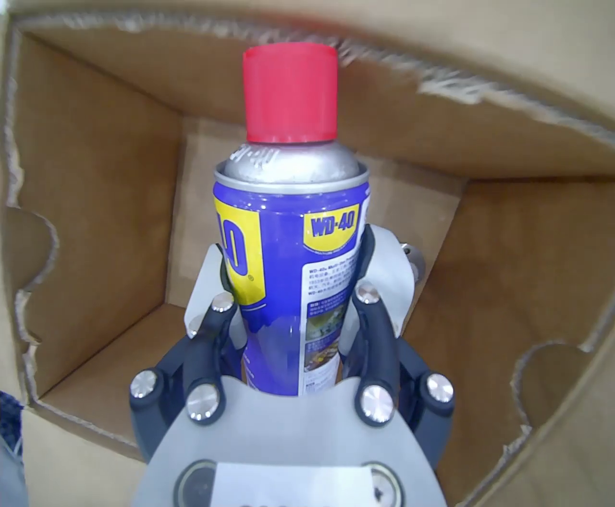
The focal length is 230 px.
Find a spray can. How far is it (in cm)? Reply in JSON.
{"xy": [291, 196], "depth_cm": 7.4}
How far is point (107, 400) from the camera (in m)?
0.156
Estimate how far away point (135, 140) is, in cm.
18.7
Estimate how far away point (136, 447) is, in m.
0.135
